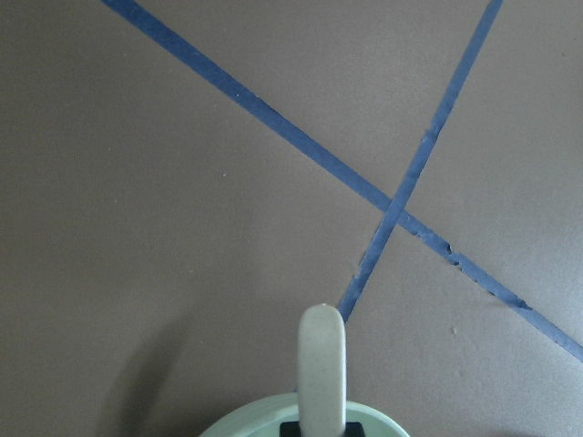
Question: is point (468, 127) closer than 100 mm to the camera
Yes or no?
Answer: No.

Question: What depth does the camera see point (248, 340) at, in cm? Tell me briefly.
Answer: Point (248, 340) is at a depth of 21.9 cm.

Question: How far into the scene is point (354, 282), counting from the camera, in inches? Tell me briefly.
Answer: Along the camera's viewing axis, point (354, 282) is 9.6 in out.

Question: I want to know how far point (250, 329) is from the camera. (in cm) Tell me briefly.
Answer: From the lens, point (250, 329) is about 22.0 cm away.

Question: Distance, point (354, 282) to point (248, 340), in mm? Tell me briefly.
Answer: The segment joining point (354, 282) and point (248, 340) has a length of 69 mm.

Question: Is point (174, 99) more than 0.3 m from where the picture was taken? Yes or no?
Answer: No.

